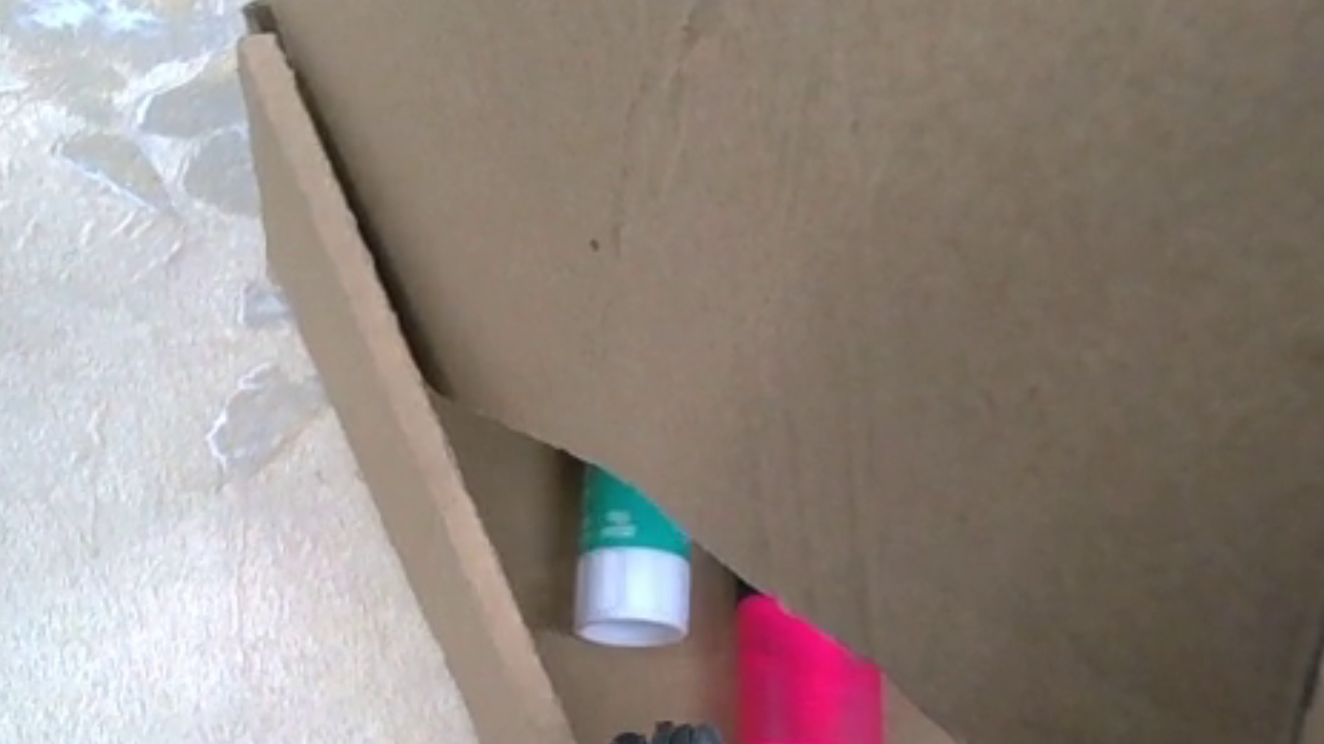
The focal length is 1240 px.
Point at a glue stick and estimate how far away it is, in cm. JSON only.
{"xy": [636, 547], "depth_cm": 20.8}
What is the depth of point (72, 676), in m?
0.195
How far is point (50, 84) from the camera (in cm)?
22.4
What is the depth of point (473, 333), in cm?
17.3
